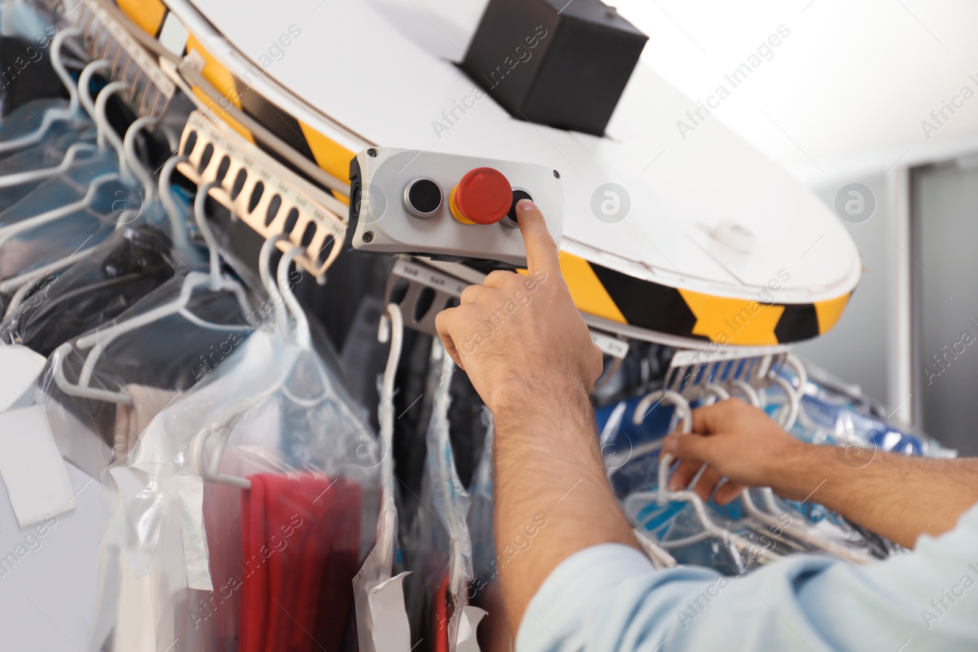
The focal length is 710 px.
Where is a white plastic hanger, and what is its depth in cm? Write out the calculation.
Position in the image: (302, 339)
Edges: (214, 480), (302, 249)
Size in pixels = sqrt((302 - 214)^2 + (480 - 249)^2) = 247 px
Physical size: about 23.9 cm
Distance from the camera = focal length * physical size / size in pixels = 710 * 23.9 / 247 = 68.7 cm
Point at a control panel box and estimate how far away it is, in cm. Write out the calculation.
Position in the image: (447, 205)
Edges: (351, 200), (562, 210)
Size in pixels = sqrt((562 - 351)^2 + (210 - 200)^2) = 211 px
Physical size: about 17.1 cm
Distance from the camera = focal length * physical size / size in pixels = 710 * 17.1 / 211 = 57.5 cm
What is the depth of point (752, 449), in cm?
85.0
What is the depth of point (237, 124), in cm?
68.4
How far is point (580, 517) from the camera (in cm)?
47.5
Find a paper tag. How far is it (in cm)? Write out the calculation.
Position in the image: (192, 528)
Edges: (183, 475), (203, 589)
Size in pixels = sqrt((203 - 183)^2 + (589 - 475)^2) = 116 px
Physical size: about 8.8 cm
Distance from the camera = focal length * physical size / size in pixels = 710 * 8.8 / 116 = 53.9 cm
